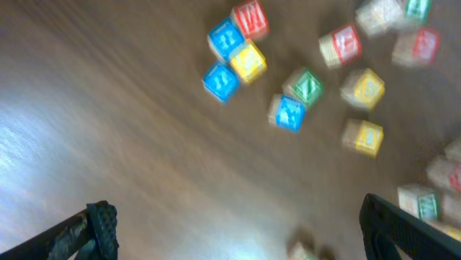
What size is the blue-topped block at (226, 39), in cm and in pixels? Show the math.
Physical size: about 3.5 cm
Endpoints: (213, 51), (238, 30)
Size in the image = sqrt((238 - 213)^2 + (51 - 30)^2) = 33 px
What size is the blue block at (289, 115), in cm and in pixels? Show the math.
Physical size: about 3.5 cm
Endpoints: (285, 128), (295, 99)
Size in the image = sqrt((295 - 285)^2 + (128 - 99)^2) = 31 px
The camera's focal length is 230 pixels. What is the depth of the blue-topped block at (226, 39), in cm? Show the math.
Distance = focal length * physical size / size in the image = 230 * 3.5 / 33 = 24.4 cm
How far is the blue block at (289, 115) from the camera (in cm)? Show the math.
Distance = focal length * physical size / size in the image = 230 * 3.5 / 31 = 26.0 cm
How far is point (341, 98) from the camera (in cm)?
31.1
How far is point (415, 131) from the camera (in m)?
0.330
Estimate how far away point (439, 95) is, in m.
0.327
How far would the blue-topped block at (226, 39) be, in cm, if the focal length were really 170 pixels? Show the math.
Distance = focal length * physical size / size in the image = 170 * 3.5 / 33 = 18.0 cm
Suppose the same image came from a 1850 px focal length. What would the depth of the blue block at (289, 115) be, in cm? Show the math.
Distance = focal length * physical size / size in the image = 1850 * 3.5 / 31 = 208.9 cm
